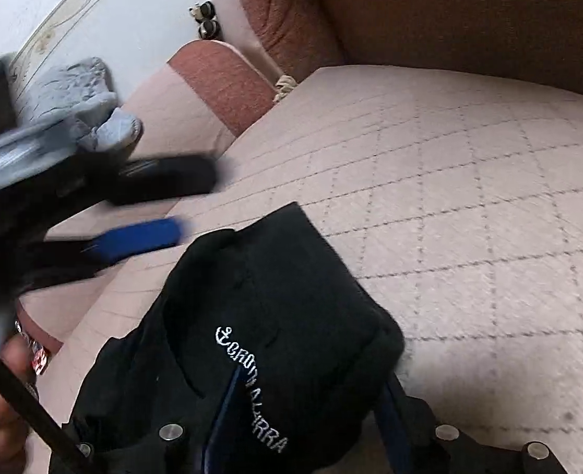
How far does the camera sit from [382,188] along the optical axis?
222 mm

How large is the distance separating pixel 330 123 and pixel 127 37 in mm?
671

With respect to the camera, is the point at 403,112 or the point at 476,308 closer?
the point at 476,308

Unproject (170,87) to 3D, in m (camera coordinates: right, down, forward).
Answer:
(-0.223, -0.287, 0.525)

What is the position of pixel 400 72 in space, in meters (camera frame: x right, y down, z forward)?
(0.133, -0.214, 0.355)

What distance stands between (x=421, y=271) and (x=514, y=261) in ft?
0.166

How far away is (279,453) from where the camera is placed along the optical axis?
0.101 meters

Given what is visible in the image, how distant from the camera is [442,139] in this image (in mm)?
221

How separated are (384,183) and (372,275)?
3.19 inches

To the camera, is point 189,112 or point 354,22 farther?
point 189,112

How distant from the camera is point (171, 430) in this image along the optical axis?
0.072 m

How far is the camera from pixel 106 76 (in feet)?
2.159

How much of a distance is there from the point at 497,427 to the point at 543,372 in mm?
29

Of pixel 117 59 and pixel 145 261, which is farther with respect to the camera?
pixel 117 59

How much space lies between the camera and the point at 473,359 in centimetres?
11.3

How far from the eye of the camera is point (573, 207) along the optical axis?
12.3cm

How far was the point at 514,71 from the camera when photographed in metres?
0.213

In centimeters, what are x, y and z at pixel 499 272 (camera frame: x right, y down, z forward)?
(10.0, 1.3, 13.1)

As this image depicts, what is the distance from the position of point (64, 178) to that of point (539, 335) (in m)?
0.198

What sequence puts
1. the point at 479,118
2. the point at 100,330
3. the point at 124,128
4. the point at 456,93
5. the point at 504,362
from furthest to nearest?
the point at 124,128 > the point at 100,330 > the point at 456,93 > the point at 479,118 > the point at 504,362

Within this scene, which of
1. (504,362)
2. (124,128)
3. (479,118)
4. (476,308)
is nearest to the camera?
(504,362)

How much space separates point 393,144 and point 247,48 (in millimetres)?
434

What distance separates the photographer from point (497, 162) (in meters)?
0.176
